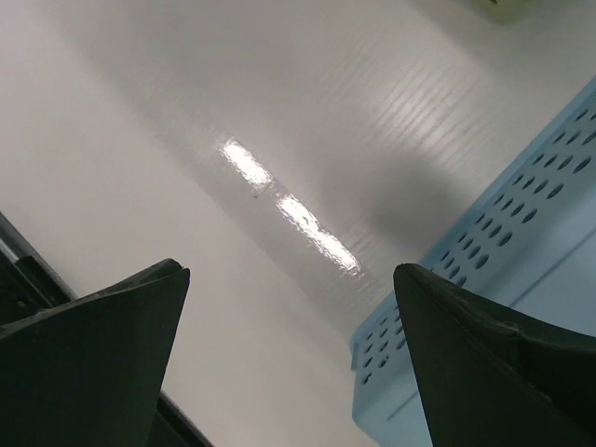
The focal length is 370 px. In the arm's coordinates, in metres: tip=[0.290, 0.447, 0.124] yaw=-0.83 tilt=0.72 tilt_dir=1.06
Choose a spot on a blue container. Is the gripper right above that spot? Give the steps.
Blue container: at (520, 250)
Going straight down, the gripper lands at: (335, 228)
Error right in the image: about 0.088 m
Error up in the image: about 0.009 m, ignoring height (the point only appears below the landing spot because of the viewpoint)
Image right, in the arm's axes = (cos(yaw), sin(yaw)) = (cos(-0.83), sin(-0.83)) = (0.675, -0.738)
Image up, in the arm's axes = (-sin(yaw), cos(yaw)) = (0.738, 0.675)
Move = error right * image right + error up * image up = 0.088 * (0.675, -0.738) + 0.009 * (0.738, 0.675) = (0.066, -0.059) m
Target = tip + move = (0.290, 0.447) + (0.066, -0.059) = (0.356, 0.388) m
Length of the move = sqrt(0.066^2 + (-0.059)^2) = 0.089 m
Lined up (within 0.02 m)? 0.089 >= 0.02, so no
